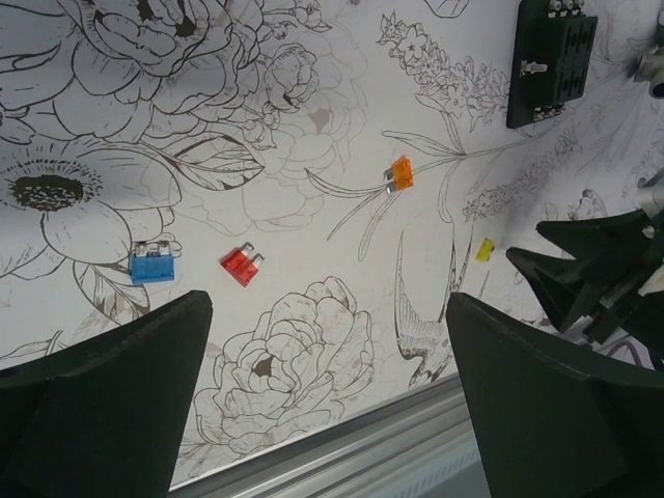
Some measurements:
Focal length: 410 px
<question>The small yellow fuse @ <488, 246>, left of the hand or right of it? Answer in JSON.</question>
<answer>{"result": "right"}</answer>
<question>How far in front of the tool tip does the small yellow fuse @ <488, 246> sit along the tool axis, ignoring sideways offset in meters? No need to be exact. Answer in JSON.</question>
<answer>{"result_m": 0.15}</answer>
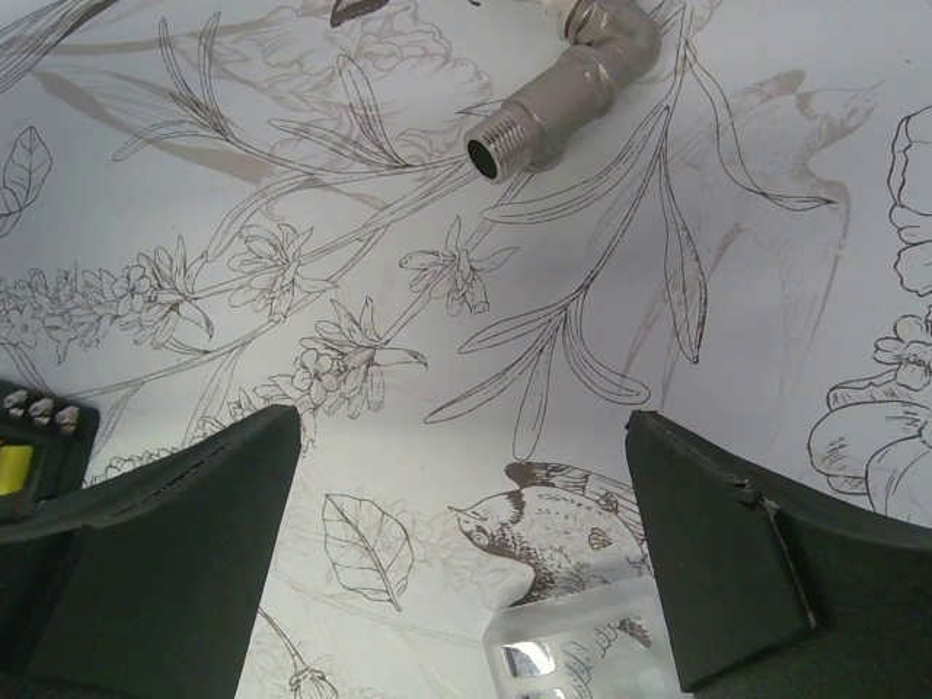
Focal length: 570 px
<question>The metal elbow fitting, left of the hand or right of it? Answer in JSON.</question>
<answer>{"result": "right"}</answer>
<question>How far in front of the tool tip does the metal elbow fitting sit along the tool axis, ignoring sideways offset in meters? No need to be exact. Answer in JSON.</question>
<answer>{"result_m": 0.13}</answer>
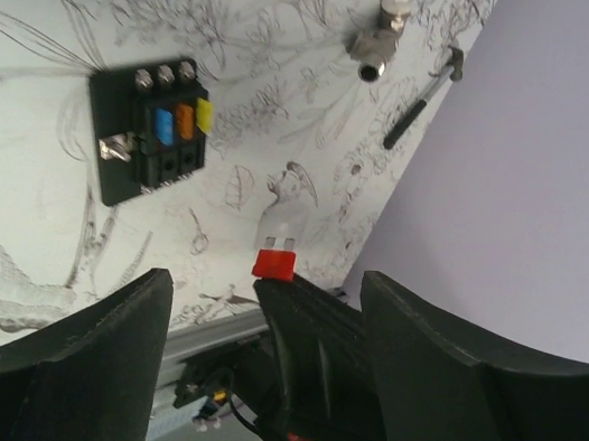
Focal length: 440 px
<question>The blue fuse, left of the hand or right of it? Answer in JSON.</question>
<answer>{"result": "left"}</answer>
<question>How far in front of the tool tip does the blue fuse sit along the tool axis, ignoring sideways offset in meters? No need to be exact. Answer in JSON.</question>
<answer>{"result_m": 0.12}</answer>
